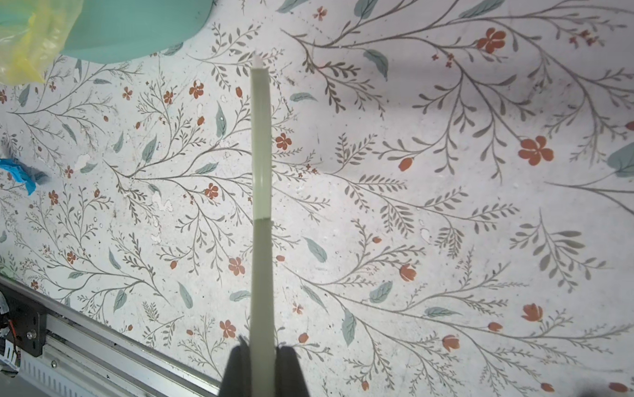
Q1. More than 20 centimetres between the camera and point column 415, row 357?
A1. yes

Q2. Which is closer: point column 500, row 268, point column 245, row 159?
A2. point column 500, row 268

Q3. Guess how far point column 450, row 383 is from the lens. Roughly is fine. Don't use digits.
A3. twenty-six centimetres

